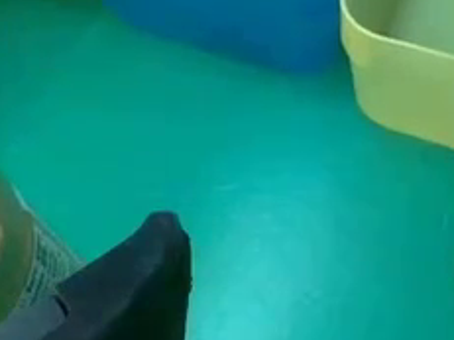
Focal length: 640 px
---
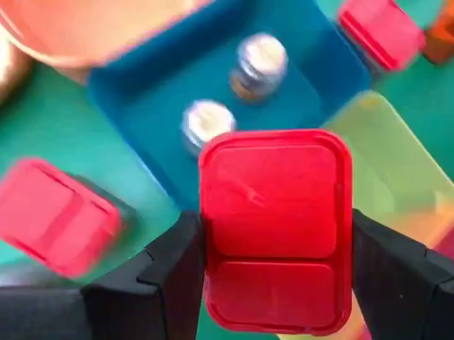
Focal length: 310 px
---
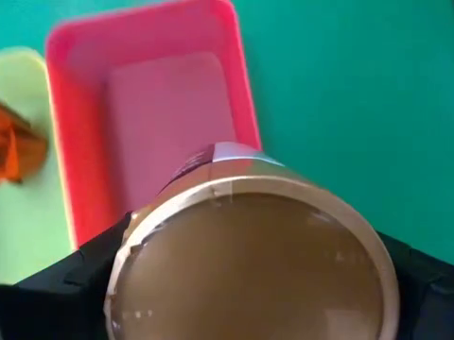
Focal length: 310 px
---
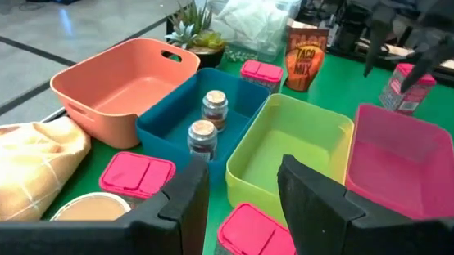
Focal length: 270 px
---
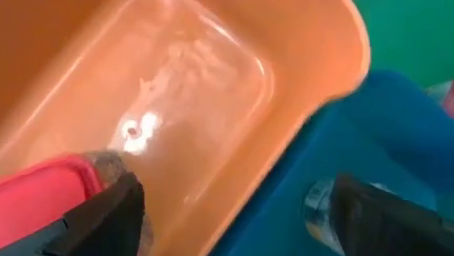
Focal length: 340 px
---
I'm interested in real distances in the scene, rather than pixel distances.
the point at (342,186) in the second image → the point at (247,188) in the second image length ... 3 cm
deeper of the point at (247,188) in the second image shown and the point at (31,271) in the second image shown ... the point at (31,271) in the second image shown
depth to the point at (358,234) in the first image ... 26 cm
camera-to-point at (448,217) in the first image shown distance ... 25 cm
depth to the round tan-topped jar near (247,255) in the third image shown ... 7 cm
